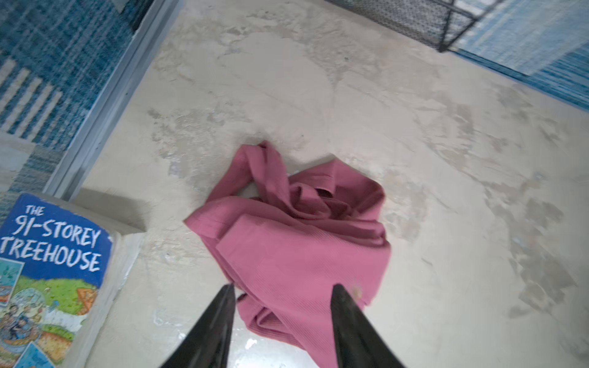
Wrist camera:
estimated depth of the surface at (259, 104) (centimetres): 29.1
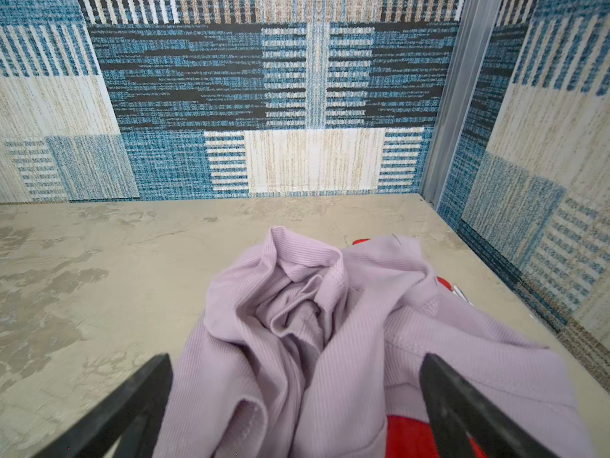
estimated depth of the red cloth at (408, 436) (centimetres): 12.8
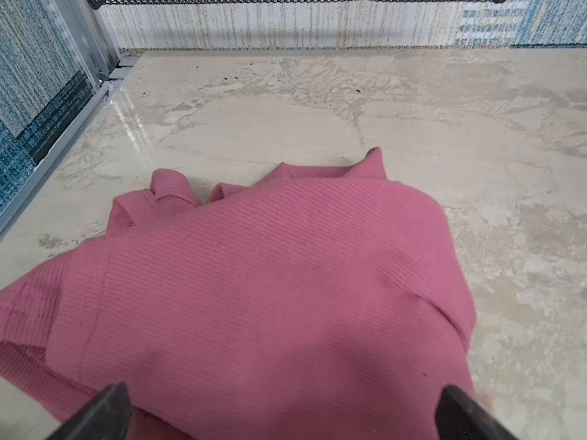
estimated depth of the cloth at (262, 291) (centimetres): 12.0
